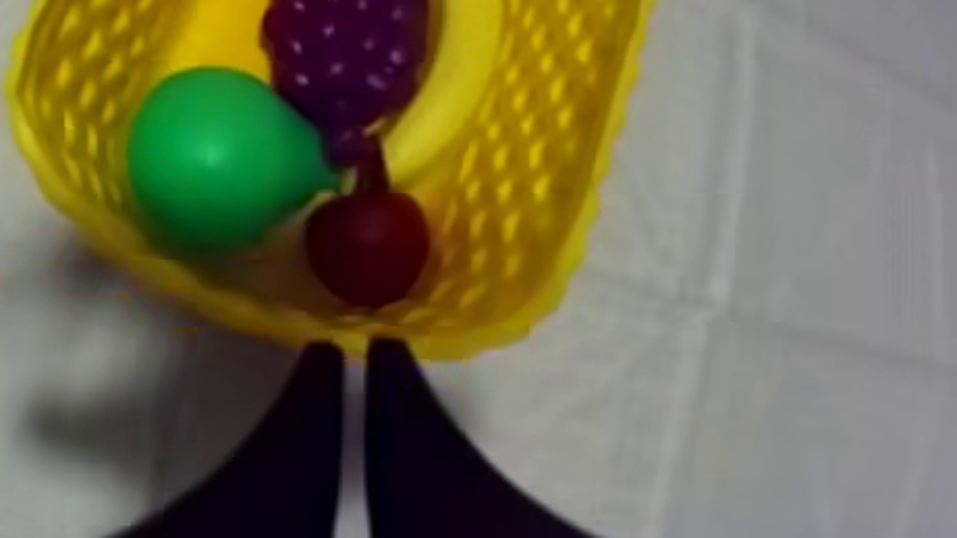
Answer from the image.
comparing the green pear and the small red fruit located at (368, 241), the one that's actually smaller is the small red fruit.
Which way the small red fruit located at (368, 241) moves to reach the green pear, left or right in the image: left.
The banana located at (472, 65) is offset from the small red fruit located at (368, 241), in the camera's directions, by 0.040 metres right, 0.067 metres up and 0.028 metres forward.
Sliding the banana over to the green pear would move it in the image in this vertical direction: down.
